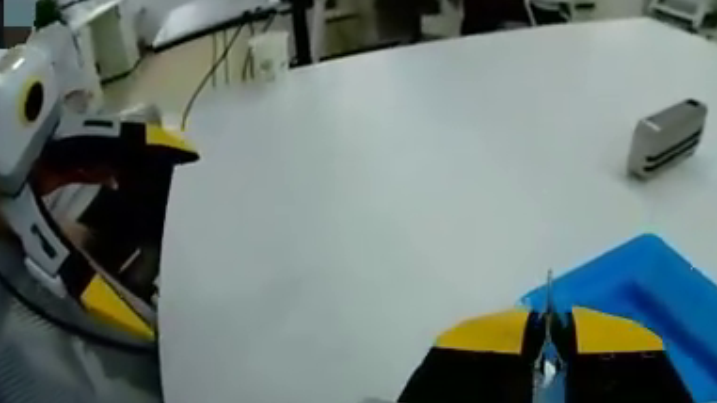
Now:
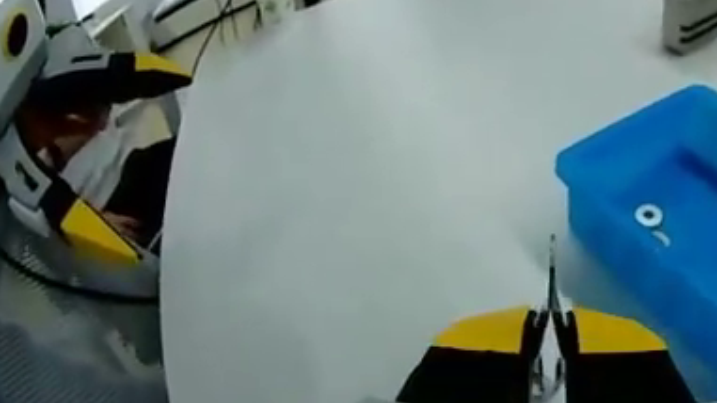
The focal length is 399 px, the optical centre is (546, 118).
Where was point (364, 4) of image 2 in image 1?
[356, 75]
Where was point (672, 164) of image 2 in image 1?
[622, 296]
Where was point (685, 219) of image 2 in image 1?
hidden
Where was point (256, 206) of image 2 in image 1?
[252, 282]
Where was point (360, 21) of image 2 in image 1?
[350, 98]
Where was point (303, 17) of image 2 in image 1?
[298, 79]
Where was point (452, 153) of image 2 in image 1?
[430, 263]
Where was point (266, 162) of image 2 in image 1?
[259, 239]
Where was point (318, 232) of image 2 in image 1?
[311, 319]
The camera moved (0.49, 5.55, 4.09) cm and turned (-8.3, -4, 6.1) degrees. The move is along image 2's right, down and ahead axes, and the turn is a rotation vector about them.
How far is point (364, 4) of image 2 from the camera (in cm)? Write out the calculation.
In image 1: (356, 75)
Lens distortion: too large to triangulate
Estimated depth ≈ 55.6 cm
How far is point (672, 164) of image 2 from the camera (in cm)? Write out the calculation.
In image 1: (622, 296)
Lens distortion: too large to triangulate
Estimated depth ≈ 25.3 cm
